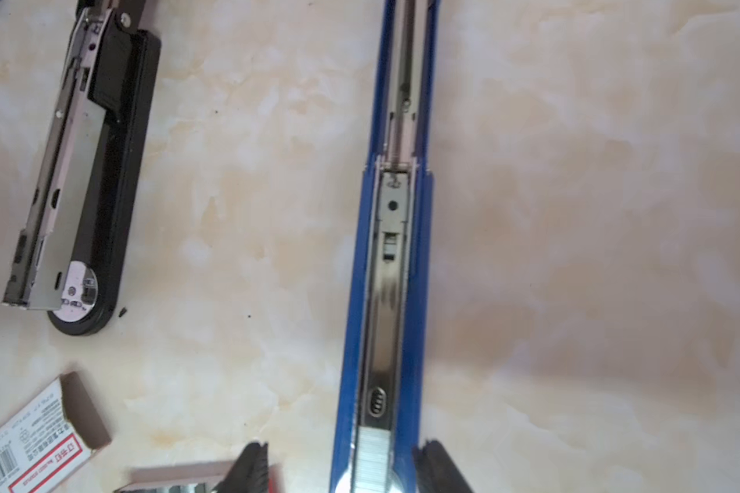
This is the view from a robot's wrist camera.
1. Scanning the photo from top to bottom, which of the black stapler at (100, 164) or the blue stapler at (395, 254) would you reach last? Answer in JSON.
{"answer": "the blue stapler"}
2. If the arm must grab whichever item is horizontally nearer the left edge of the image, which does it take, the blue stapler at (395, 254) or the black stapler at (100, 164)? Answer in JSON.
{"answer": "the black stapler"}
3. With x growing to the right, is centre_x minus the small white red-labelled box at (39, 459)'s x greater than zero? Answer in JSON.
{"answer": "yes"}
